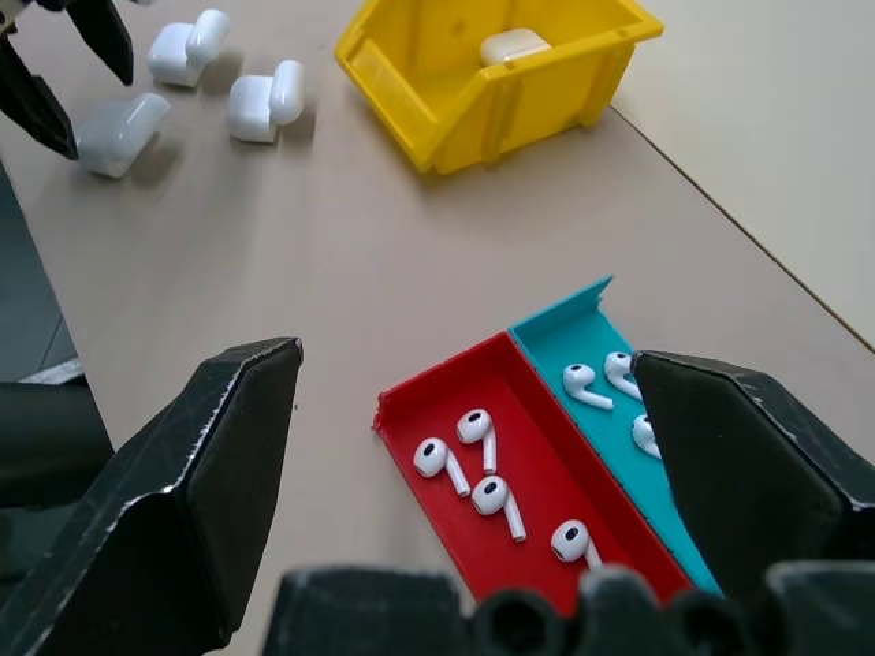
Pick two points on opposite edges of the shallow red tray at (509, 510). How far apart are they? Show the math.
Physical size ≈ 7.8 cm
Edge pixels: (450, 554), (592, 449)
Size in the image = sqrt((592 - 450)^2 + (554 - 449)^2) = 177 px
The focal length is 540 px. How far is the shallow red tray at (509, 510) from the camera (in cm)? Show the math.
Distance from the camera = focal length * physical size / size in the image = 540 * 7.8 / 177 = 23.8 cm
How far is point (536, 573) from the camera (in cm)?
23.5
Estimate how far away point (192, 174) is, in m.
0.34
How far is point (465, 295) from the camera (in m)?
0.31
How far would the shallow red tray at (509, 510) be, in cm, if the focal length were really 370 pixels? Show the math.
Distance from the camera = focal length * physical size / size in the image = 370 * 7.8 / 177 = 16.3 cm
